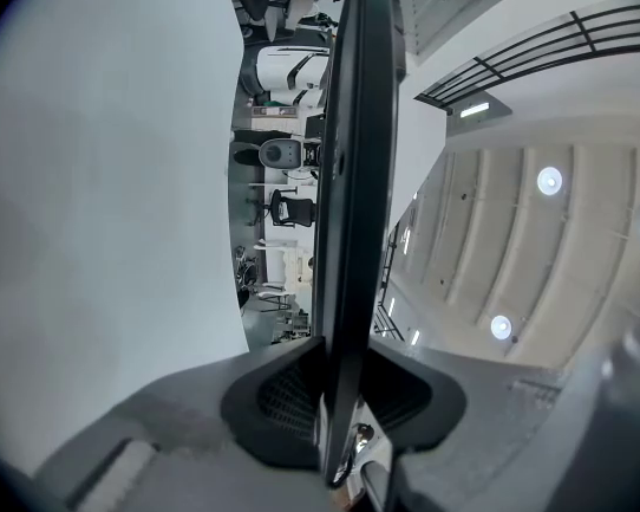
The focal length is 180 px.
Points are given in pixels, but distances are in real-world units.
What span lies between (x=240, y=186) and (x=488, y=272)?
20.873 ft

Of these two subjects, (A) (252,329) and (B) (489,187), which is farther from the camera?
(B) (489,187)

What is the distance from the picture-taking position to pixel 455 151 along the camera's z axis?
4484 millimetres

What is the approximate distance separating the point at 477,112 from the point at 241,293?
711.6 centimetres

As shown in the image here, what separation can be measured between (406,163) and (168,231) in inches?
142.28

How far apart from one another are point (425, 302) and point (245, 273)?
6.41 m

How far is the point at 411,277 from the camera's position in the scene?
7425mm

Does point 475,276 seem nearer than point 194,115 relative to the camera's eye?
No

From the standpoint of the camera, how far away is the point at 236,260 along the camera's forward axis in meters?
2.17

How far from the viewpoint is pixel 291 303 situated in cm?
350.8

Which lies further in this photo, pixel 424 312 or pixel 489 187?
pixel 424 312

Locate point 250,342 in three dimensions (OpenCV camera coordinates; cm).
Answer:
(-117.1, 145.4, 278.6)

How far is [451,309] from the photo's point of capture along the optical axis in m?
5.32

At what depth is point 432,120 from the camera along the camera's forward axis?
253.1cm

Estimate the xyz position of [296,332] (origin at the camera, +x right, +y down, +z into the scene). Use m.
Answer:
(-0.782, 2.555, 5.705)

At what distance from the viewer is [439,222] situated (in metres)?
5.72

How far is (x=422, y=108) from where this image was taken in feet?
8.03
